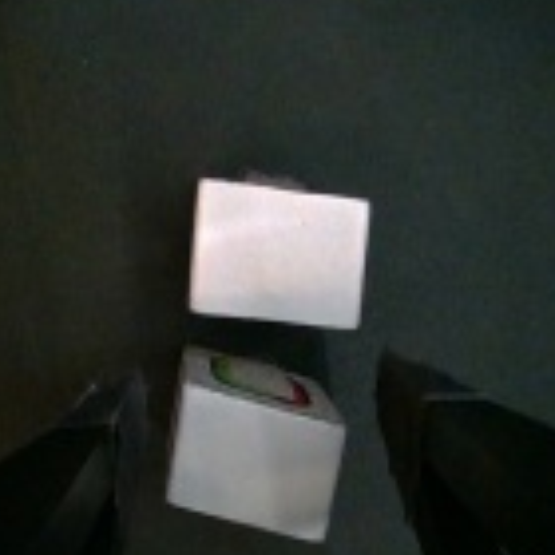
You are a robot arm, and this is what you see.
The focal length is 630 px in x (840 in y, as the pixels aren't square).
What is the depth value of the spot at pixel (1,109) in cm? Use a full sentence.
Answer: In this image, the depth of the spot at pixel (1,109) is roughly 15 cm.
For this image, determine the depth of the spot at pixel (220,406). Use cm. Use a full sentence.
Answer: From where the picture was taken, the spot at pixel (220,406) is about 13 cm away.
Estimate the distance that separates the spot at pixel (501,49) and the spot at pixel (1,109). Use cm. Use a full sentence.
Answer: From the spot at pixel (501,49) to the spot at pixel (1,109) it is 13 cm.
is the camera less than 30 cm away from the spot at pixel (208,136)
True or false?
Answer: True
Tell me the distance from the camera to the spot at pixel (501,49). Use cm. Use a full sentence.
Answer: Relative to the camera, the spot at pixel (501,49) sits at a depth of 17 cm.
Which one's further back, the spot at pixel (370,5) or the spot at pixel (216,406)? Use a full sentence.
Answer: Of the spot at pixel (370,5) and the spot at pixel (216,406), the camera is farther from the spot at pixel (370,5).
depth from camera for the spot at pixel (200,338)
Use cm. Use a full sentence.
Answer: The distance from the camera to the spot at pixel (200,338) is 16 cm.
